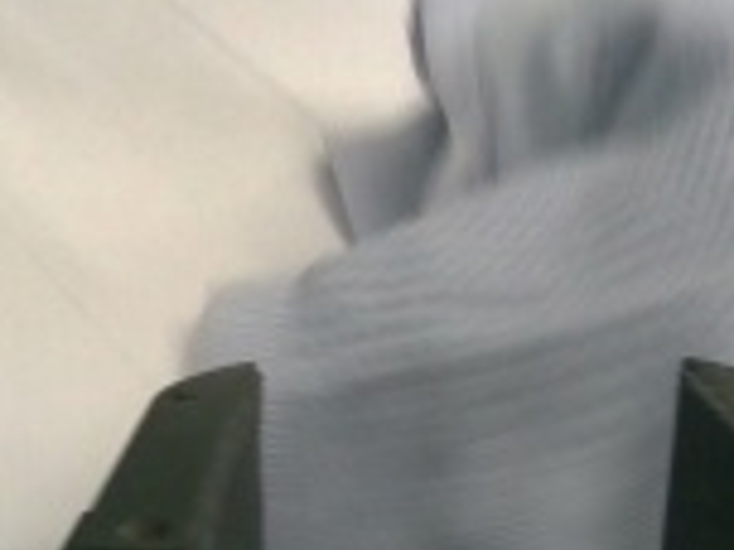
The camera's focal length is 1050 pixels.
1. What distance separates the point at (490, 69) from the camera?
9.3 inches.
2. camera to the point at (398, 127) distance pls
11.8 inches.
3. What distance separates the point at (490, 69) from the point at (118, 480)?
6.8 inches.
4. Estimate depth: the point at (113, 480).
3.2 inches.
5. How far away from the viewer does the point at (403, 277) sit?
7.5 inches.
6. i need the depth for the point at (557, 272)
7.1 inches.
7. how far between the point at (557, 272) and the point at (596, 470)
1.4 inches.
8. In terms of distance from the camera, does the point at (596, 470) exceed the point at (118, 480)?
Yes.
